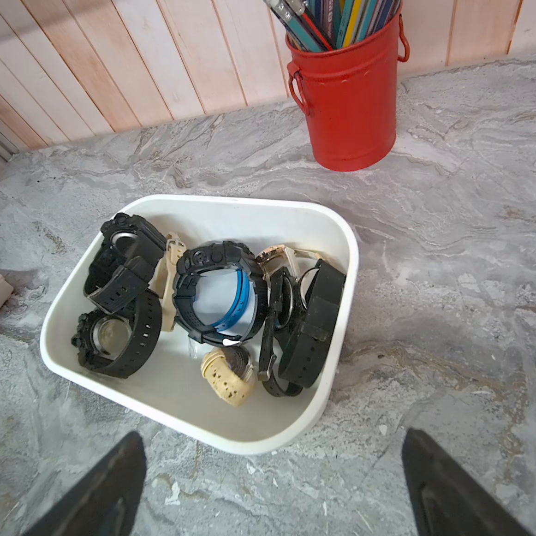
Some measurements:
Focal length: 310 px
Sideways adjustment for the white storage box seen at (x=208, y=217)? left by 6.9 cm
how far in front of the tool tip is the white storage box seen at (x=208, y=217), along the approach 22.5 cm
